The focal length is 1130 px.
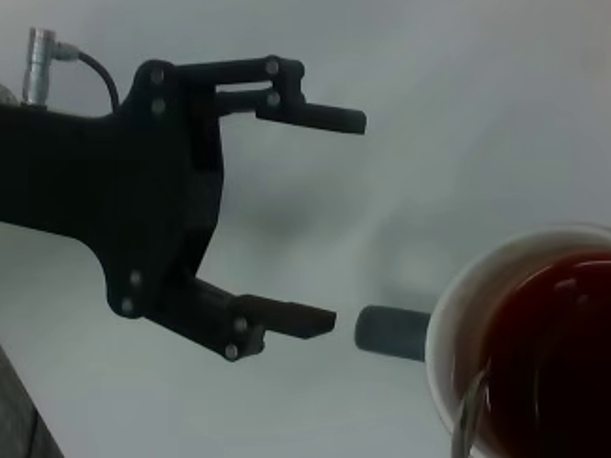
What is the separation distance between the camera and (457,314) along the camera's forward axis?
1.315 feet

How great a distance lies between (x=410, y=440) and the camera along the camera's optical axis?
438mm

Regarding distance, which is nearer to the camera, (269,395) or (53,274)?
(269,395)

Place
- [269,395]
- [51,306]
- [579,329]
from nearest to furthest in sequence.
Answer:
1. [579,329]
2. [269,395]
3. [51,306]

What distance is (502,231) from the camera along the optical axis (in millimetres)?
436

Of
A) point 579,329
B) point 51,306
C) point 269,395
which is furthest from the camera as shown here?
point 51,306

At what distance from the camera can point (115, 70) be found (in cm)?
52.7

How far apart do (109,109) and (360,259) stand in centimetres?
14.6

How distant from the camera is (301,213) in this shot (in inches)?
18.64

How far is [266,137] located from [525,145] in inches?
4.43

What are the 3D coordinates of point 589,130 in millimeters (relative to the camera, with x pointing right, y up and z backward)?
(106, 37, -429)

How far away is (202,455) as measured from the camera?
478 millimetres

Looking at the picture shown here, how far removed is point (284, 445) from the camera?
0.462 m

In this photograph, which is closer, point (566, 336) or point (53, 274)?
point (566, 336)

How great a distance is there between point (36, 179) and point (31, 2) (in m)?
0.178

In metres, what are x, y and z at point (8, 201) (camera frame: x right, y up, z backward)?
(-0.108, 0.010, -0.414)

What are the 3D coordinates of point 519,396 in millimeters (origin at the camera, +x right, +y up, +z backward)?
(78, -61, -415)

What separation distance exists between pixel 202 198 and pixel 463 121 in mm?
119

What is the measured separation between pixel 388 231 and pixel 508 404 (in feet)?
0.282

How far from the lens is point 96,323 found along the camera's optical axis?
0.512 meters

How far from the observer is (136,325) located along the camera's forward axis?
50.2 cm

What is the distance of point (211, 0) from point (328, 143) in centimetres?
9.2

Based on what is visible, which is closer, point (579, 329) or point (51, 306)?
point (579, 329)
